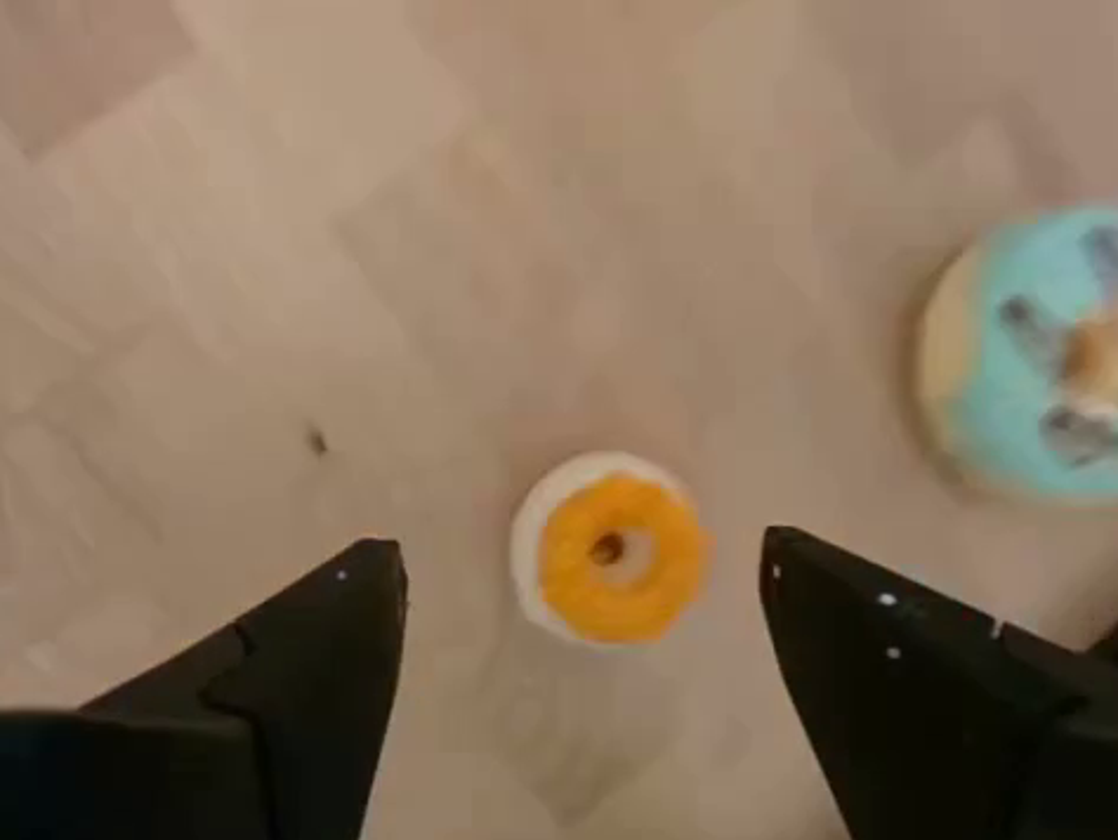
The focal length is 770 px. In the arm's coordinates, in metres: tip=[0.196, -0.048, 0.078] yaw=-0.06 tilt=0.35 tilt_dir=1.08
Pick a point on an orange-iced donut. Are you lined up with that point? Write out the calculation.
Orange-iced donut: at (614, 553)
Going straight down, the gripper lands at: (502, 483)
Error right in the image ≈ 0.025 m
Error up in the image ≈ -0.016 m
Image right, in the arm's axes = (cos(yaw), sin(yaw)) = (cos(-0.06), sin(-0.06)) = (0.998, -0.060)
Image up, in the arm's axes = (-sin(yaw), cos(yaw)) = (0.060, 0.998)
Move = error right × image right + error up × image up = 0.025 × (0.998, -0.060) + (-0.016) × (0.060, 0.998) = (0.024, -0.017) m
New position = tip + move = (0.196, -0.048) + (0.024, -0.017) = (0.220, -0.065) m
Length of the move = √(0.024² + (-0.017)²) = 0.029 m
Lined up (within 0.02 m)? 0.029 ≥ 0.02, so no
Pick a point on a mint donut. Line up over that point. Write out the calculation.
Mint donut: at (1081, 352)
Going straight down, the gripper lands at: (502, 483)
Error right in the image ≈ 0.136 m
Error up in the image ≈ 0.033 m
Image right, in the arm's axes = (cos(yaw), sin(yaw)) = (cos(-0.06), sin(-0.06)) = (0.998, -0.060)
Image up, in the arm's axes = (-sin(yaw), cos(yaw)) = (0.060, 0.998)
Move = error right × image right + error up × image up = 0.136 × (0.998, -0.060) + 0.033 × (0.060, 0.998) = (0.138, 0.025) m
New position = tip + move = (0.196, -0.048) + (0.138, 0.025) = (0.334, -0.023) m
Length of the move = √(0.138² + 0.025²) = 0.140 m
Lined up before the move (within 0.02 m)? 0.140 ≥ 0.02, so no
